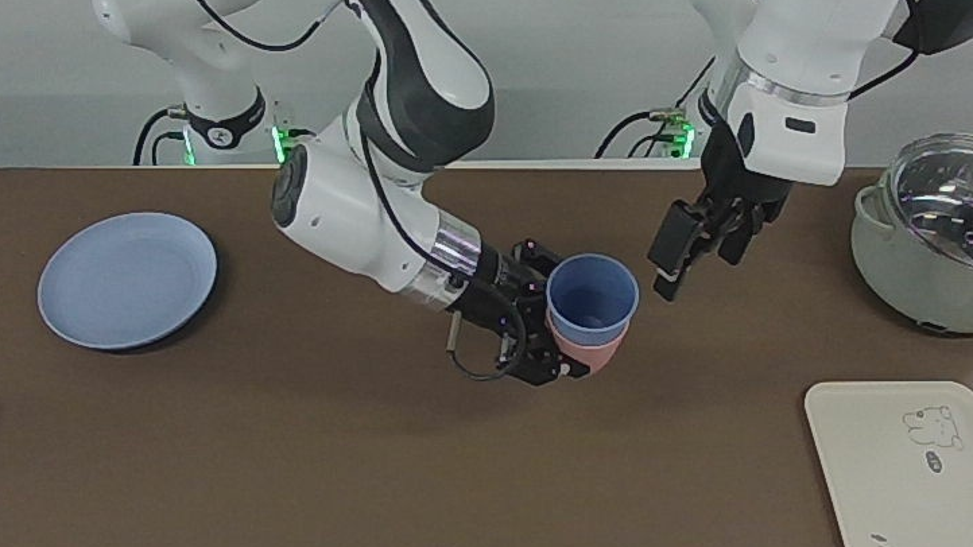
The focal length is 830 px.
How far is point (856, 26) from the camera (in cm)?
53.2
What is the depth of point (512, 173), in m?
1.246
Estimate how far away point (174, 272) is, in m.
1.109
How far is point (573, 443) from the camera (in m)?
0.980
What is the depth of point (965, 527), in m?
0.923
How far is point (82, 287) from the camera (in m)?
1.090
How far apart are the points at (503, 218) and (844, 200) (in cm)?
49.9
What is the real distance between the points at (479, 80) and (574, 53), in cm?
124.5
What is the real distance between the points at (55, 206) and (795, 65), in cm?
103.3
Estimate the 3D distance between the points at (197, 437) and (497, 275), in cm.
44.8
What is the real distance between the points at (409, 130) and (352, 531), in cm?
46.2
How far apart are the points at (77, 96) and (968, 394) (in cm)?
183.0
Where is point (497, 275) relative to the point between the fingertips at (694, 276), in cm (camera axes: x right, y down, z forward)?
-17.7, -0.2, 1.4
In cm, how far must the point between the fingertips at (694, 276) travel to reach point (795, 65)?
23.0
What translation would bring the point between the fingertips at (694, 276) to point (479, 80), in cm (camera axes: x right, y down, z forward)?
-19.4, -15.7, -6.8
